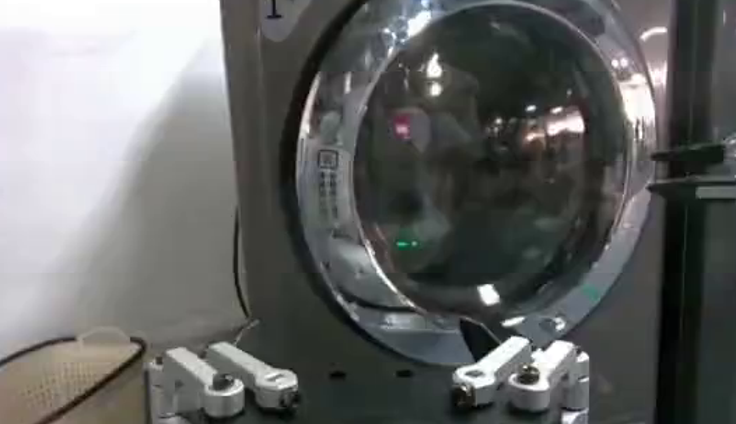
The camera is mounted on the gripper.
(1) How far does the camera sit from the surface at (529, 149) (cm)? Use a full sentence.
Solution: From the viewpoint of this photo, the surface at (529, 149) is 71.5 centimetres away.
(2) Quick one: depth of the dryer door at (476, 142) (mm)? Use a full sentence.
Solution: From the lens, the dryer door at (476, 142) is about 700 millimetres away.
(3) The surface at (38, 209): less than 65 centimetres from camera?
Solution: no
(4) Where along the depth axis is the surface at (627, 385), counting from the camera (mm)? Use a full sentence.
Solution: The estimated depth of the surface at (627, 385) from the camera is 801 millimetres.
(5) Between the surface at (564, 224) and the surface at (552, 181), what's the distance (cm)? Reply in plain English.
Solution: Straight-line distance, the surface at (564, 224) to the surface at (552, 181): 7.0 centimetres.
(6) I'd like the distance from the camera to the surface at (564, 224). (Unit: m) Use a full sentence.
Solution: Relative to the camera, the surface at (564, 224) sits at a depth of 0.726 metres.
